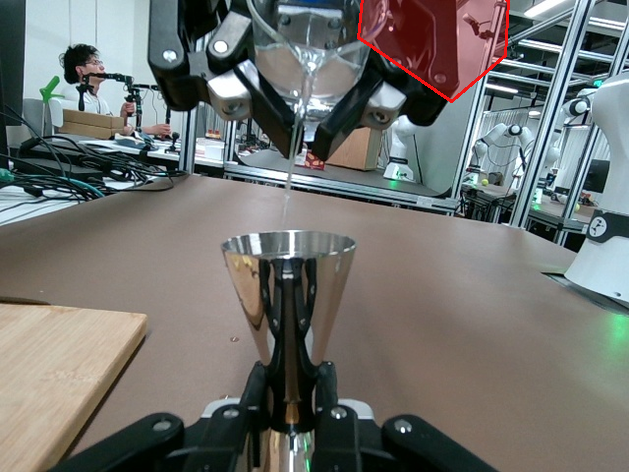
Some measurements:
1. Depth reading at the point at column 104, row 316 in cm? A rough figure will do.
~32 centimetres
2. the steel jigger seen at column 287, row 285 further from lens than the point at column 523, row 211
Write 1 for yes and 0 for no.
0
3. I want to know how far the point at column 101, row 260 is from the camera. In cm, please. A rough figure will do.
~48 centimetres
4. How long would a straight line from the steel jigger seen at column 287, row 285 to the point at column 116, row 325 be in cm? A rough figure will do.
~25 centimetres
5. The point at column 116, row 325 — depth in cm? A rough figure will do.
~31 centimetres
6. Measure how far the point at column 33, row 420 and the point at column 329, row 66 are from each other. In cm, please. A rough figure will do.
~24 centimetres
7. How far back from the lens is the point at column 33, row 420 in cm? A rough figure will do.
~21 centimetres
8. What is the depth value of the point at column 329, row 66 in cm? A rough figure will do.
~18 centimetres
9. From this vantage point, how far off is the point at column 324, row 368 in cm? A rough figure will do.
~15 centimetres
